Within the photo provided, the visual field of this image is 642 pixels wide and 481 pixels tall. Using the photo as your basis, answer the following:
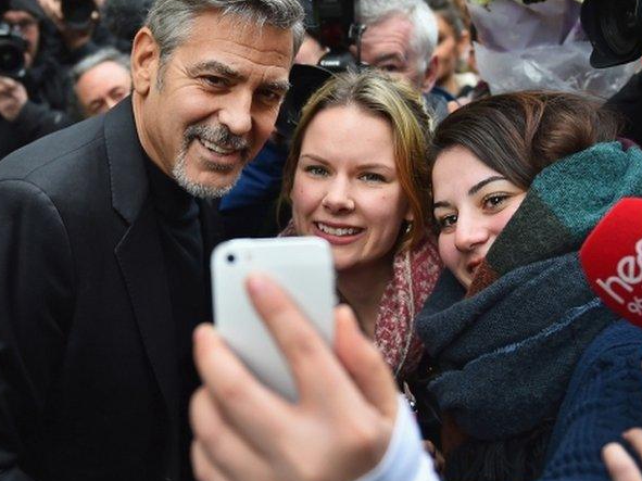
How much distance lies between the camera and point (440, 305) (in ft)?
6.88

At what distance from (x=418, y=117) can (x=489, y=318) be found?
102 centimetres

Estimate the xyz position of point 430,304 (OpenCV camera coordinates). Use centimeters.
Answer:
(22, 13, 213)

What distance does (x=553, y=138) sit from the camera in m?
2.01

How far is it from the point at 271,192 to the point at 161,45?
0.92 meters

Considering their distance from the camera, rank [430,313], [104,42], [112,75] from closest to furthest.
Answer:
[430,313] → [112,75] → [104,42]

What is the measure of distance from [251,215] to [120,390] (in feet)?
3.39

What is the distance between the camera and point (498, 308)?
1755 mm

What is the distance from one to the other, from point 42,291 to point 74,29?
11.2 feet

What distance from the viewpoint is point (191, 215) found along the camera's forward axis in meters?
2.53

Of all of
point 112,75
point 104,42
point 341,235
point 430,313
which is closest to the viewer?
point 430,313

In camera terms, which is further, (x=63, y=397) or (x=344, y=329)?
(x=63, y=397)

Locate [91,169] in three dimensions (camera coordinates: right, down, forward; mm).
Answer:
(-473, -146, 2266)

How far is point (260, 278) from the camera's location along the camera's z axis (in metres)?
0.87

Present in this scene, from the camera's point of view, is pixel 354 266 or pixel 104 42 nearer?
pixel 354 266

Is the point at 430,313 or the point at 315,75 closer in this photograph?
the point at 430,313

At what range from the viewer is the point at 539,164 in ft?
6.60

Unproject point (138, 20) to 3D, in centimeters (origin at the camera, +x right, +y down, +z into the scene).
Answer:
(-75, -91, 451)

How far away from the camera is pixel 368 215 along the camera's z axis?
2.56m

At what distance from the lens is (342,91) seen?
106 inches

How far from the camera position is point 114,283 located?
223 cm

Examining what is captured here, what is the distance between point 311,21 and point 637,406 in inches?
78.9

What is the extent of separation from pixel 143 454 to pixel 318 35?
1.40 m
